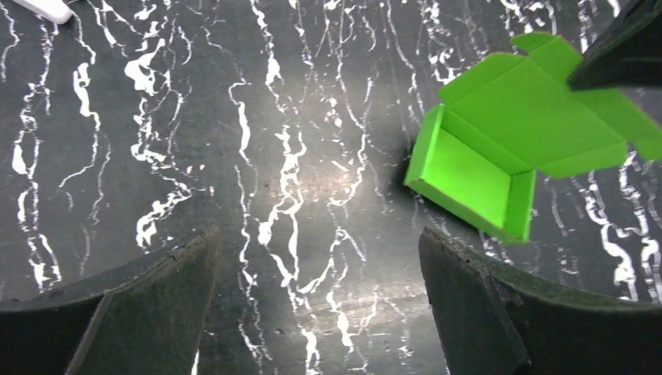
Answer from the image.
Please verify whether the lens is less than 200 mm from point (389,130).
No

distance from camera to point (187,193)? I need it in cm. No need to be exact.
I'd say 31 cm.

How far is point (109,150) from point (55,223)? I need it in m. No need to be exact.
The distance is about 0.08 m.

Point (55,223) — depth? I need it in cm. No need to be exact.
Roughly 29 cm.

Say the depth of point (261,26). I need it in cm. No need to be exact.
Approximately 34 cm.

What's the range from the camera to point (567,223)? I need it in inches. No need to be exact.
Close to 14 in.

